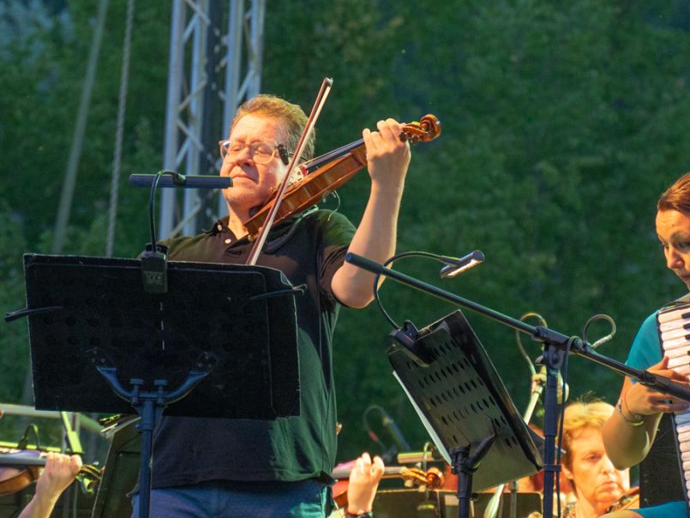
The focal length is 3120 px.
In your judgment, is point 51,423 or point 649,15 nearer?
point 51,423

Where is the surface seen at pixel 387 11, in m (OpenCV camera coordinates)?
(0.42, -2.40, 30.22)

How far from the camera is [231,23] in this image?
574 inches

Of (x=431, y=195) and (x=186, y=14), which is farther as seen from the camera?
(x=431, y=195)

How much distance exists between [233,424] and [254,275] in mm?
629

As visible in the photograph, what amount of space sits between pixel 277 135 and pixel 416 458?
3609 millimetres

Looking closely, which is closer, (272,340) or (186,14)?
(272,340)

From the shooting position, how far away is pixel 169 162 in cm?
1402

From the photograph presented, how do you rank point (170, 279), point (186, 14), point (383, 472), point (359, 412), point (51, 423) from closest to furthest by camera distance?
point (170, 279) → point (383, 472) → point (186, 14) → point (51, 423) → point (359, 412)

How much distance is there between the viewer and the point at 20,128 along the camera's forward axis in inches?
1183

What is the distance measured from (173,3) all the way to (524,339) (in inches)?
366

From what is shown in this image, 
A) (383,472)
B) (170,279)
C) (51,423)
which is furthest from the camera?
(51,423)

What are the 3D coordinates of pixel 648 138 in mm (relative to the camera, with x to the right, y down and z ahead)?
(2768, -1099, 28370)

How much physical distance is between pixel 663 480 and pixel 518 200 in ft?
66.6

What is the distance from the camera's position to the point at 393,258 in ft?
21.3

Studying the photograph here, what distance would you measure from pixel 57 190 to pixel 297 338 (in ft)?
80.7

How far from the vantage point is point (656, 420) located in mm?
6924

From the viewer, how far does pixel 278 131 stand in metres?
7.00

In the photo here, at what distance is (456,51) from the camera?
101 feet

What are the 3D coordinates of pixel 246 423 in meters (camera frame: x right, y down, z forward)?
(-0.20, 0.34, 6.48)

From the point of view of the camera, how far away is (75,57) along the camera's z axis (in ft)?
102

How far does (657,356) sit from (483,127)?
67.4ft

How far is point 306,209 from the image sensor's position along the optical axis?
692 centimetres
